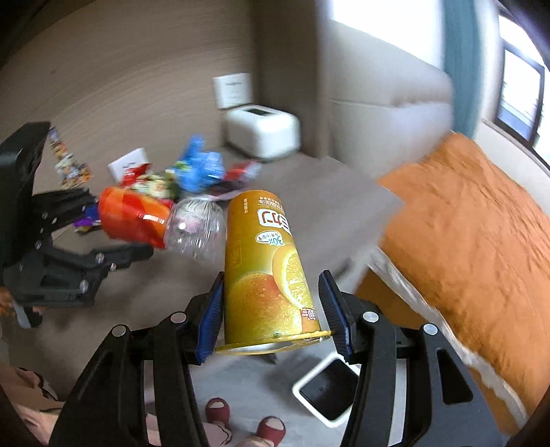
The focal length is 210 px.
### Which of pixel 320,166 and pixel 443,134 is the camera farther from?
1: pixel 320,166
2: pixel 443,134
2

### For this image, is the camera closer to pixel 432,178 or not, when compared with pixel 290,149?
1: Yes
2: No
2

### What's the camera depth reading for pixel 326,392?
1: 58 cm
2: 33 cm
1

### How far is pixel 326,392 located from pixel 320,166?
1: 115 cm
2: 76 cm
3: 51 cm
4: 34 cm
2

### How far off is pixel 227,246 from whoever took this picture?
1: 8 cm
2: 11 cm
2

